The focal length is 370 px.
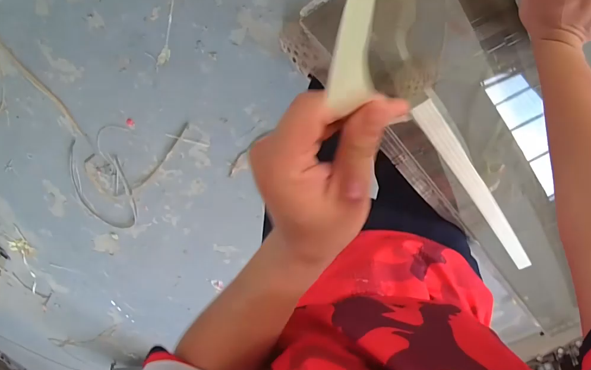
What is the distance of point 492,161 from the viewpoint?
144.5cm

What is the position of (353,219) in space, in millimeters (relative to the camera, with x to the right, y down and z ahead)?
(36, 22, 224)

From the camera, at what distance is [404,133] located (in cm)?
39.6

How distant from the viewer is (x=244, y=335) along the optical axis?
11.04 inches

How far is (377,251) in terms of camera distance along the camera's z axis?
1.473ft

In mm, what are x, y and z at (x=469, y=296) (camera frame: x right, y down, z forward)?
(232, 158, 446)

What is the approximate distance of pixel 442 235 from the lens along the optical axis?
0.507 meters

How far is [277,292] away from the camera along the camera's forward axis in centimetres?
26.6

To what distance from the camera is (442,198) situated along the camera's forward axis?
47.2 cm

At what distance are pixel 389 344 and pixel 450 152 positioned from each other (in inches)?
10.33

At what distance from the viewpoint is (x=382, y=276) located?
0.433m

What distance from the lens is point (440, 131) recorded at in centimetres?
38.8

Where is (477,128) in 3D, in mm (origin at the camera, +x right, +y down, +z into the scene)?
(720, -231, 1323)

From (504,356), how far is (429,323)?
0.069m
